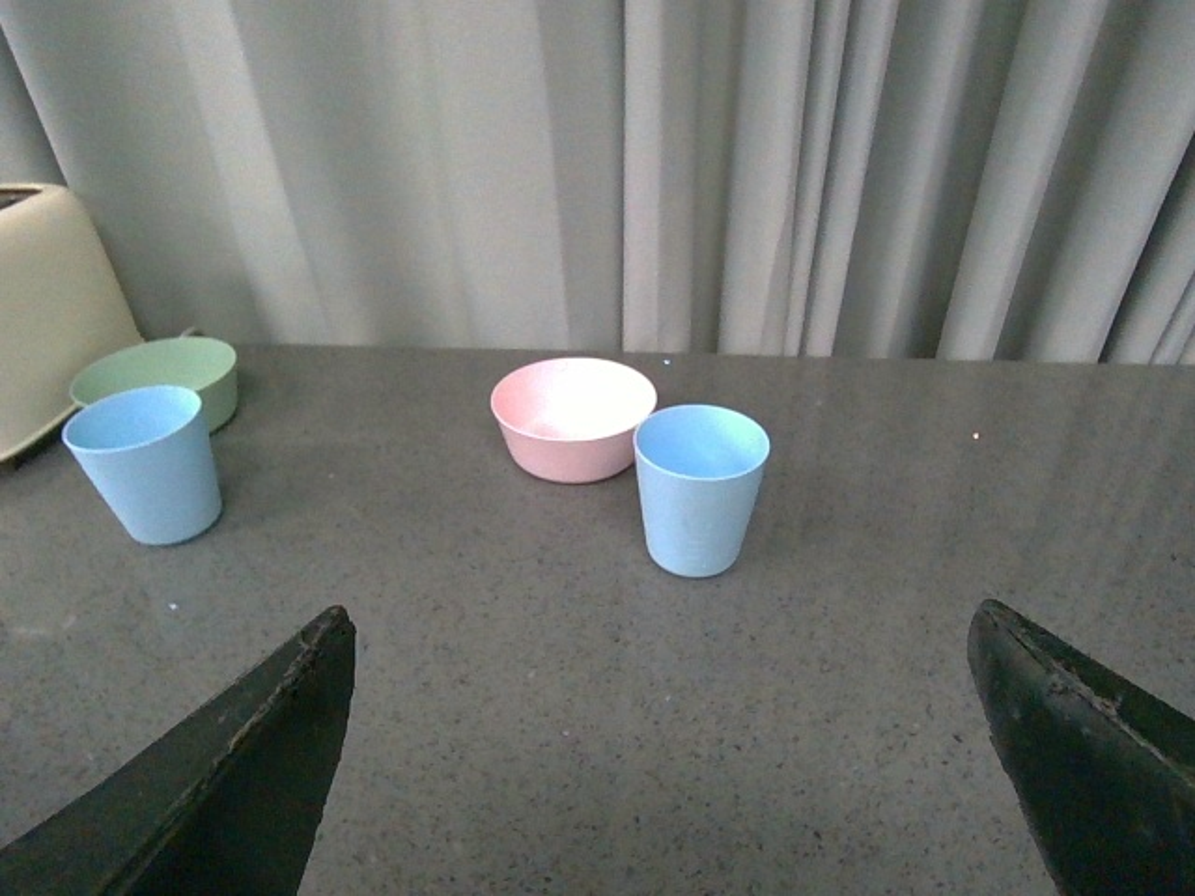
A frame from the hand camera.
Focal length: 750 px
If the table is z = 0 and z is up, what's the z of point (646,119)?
It's 213 millimeters up.

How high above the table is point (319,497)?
It's 0 millimeters up.

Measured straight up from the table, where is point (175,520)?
Its height is 20 millimeters.

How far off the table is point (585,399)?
It's 19 millimeters up.

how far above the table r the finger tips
The drop is 237 millimeters.

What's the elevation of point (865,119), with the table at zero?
Its height is 214 millimeters.

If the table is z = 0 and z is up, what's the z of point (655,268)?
It's 89 millimeters up.

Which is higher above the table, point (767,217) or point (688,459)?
Point (767,217) is higher.

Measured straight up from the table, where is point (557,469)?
It's 17 millimeters up.

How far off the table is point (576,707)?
It's 0 millimeters up.

